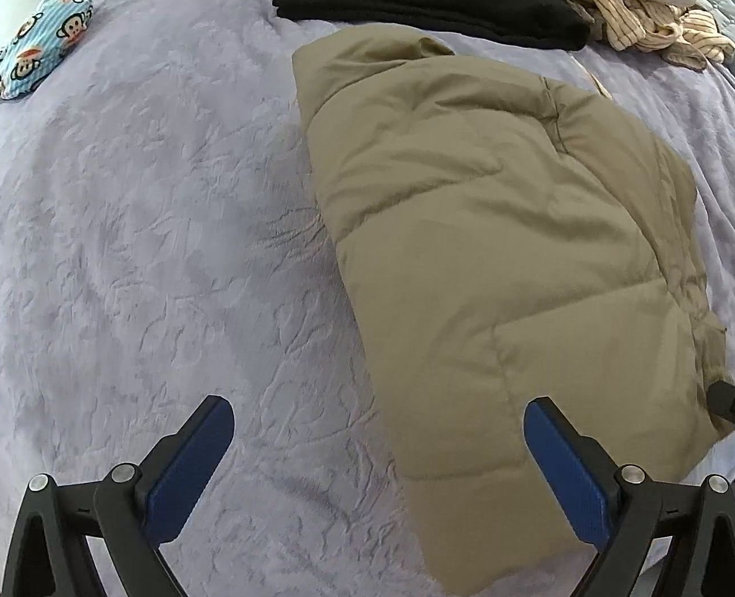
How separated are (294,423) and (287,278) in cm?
10.3

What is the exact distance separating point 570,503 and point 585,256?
0.386 ft

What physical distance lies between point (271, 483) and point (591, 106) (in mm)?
332

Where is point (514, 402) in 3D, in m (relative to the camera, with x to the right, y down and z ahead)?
(0.060, 0.043, 0.131)

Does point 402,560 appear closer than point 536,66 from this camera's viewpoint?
Yes

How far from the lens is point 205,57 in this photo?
12.94 inches

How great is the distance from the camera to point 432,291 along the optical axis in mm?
149

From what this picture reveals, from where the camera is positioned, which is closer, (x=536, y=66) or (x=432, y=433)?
(x=432, y=433)

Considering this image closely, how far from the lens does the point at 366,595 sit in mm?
186

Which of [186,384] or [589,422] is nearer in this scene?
[589,422]

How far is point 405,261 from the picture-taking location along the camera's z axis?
15.7cm

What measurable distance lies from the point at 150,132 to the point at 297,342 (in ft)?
0.93

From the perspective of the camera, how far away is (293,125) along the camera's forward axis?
0.973ft

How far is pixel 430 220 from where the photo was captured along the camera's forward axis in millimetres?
155

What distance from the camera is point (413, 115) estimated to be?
0.570ft

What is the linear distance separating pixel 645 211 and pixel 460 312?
0.14 m

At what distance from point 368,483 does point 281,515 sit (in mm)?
66

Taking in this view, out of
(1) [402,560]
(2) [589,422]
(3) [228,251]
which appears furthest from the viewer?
(3) [228,251]

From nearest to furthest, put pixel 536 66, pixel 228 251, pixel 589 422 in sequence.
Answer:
1. pixel 589 422
2. pixel 228 251
3. pixel 536 66

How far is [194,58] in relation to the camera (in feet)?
1.08

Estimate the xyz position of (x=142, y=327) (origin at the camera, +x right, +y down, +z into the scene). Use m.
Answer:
(-0.176, 0.023, 0.233)

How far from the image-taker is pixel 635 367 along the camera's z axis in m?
0.13

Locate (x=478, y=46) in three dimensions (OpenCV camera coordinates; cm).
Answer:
(14.9, -34.4, 36.8)
